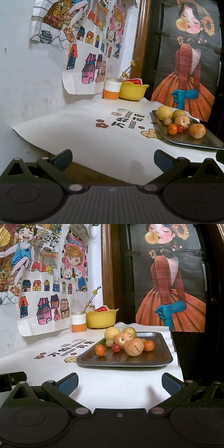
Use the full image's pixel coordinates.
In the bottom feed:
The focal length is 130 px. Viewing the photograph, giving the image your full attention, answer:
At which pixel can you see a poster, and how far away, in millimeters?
(168,293), 892 millimeters

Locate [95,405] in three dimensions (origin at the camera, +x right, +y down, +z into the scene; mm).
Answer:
(-22, 89, 147)

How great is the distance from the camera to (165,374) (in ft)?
0.382

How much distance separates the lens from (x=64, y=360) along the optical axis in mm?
299

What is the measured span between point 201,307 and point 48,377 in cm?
107.3

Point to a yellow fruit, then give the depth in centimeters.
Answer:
(112,333), 40.6 centimeters

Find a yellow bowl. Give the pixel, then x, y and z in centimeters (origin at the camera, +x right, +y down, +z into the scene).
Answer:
(101,319), at (-5.8, -8.7, 67.5)

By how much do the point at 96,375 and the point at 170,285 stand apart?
36.57 inches

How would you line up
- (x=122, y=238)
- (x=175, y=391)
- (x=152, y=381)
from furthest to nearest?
(x=122, y=238)
(x=152, y=381)
(x=175, y=391)

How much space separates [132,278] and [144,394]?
0.968 m

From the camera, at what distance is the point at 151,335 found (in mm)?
472

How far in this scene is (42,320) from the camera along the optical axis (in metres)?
0.471

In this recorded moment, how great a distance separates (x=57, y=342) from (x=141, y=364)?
1.228 ft

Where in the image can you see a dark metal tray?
(155, 360)

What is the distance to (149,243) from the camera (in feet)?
2.741

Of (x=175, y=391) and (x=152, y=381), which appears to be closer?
(x=175, y=391)

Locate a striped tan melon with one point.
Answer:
(133, 346)

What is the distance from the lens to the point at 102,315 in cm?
66.3

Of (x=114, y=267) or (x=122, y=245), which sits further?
(x=122, y=245)

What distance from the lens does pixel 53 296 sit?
509 mm

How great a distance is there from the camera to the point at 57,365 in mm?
271

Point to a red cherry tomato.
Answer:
(116, 348)

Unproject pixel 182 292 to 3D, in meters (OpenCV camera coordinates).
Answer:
(0.544, -0.344, 0.854)
